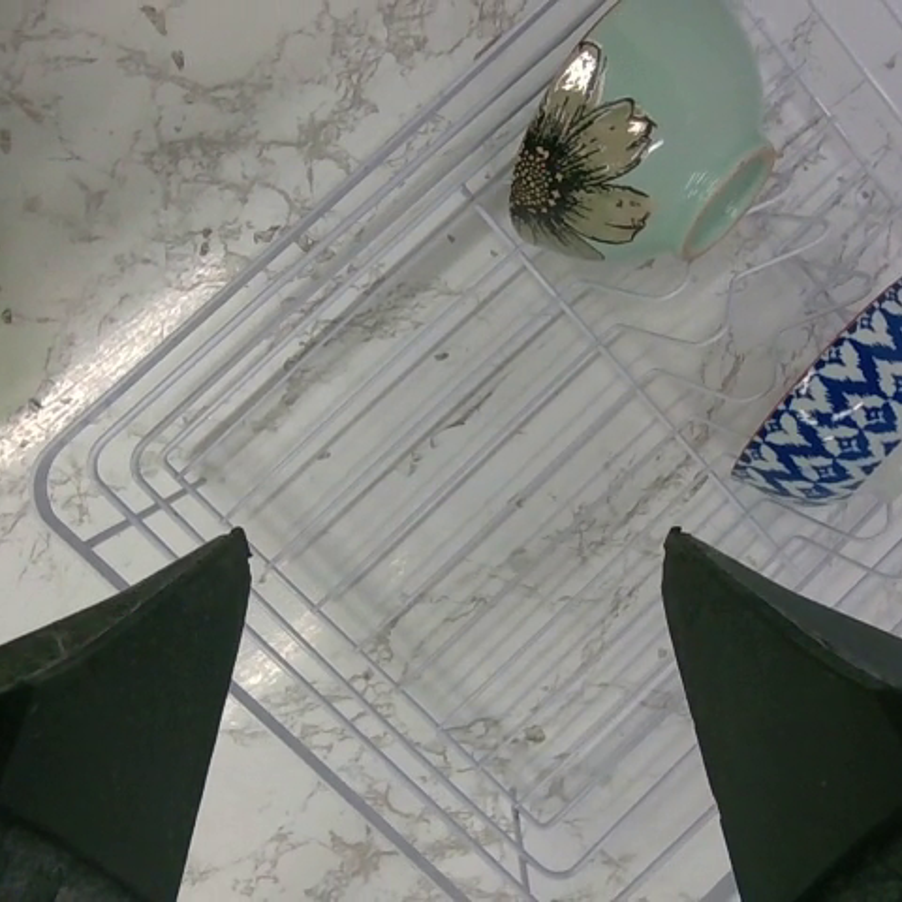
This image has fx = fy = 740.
how much left or right till im lined up with the blue-and-white bowl located at column 893, row 365 -> Right 6.6 in.
I wonder which is closer to the gripper fingertips, the rack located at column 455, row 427 or the pale green bowl located at column 643, row 160. -> The pale green bowl.
What distance along the pointing axis separates the jaws from the blue-and-white bowl located at column 893, row 365? -> About 4.8 in.
